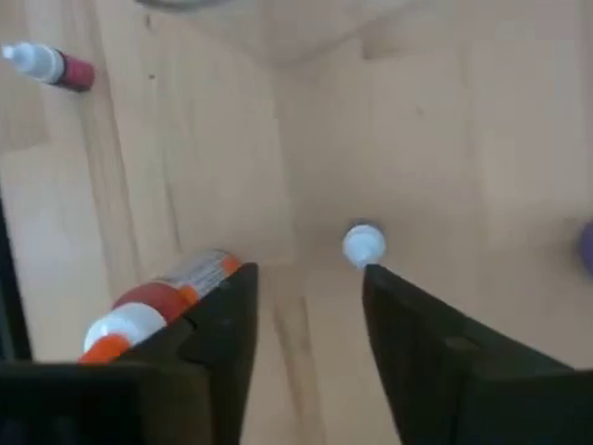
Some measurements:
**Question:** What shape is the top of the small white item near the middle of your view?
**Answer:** It looks round.

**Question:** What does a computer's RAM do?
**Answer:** It temporarily holds the data and programs the computer is currently using.

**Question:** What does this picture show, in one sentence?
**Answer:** It shows a light wooden tabletop seen from above, with a few bottles on it and a dark two-fingered gripper reaching in from the bottom.

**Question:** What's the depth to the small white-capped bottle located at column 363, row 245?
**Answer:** about 190 millimetres

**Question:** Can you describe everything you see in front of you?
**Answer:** I'm looking down at a light wooden surface, with my dark gripper fingers at the bottom of the view. A bottle with orange and white parts lies on the left, a small red bottle with a white cap is at the top left, and a small round white-topped item sits near the middle. Part of a clear container shows at the top, and a purple object is cut off at the right edge.

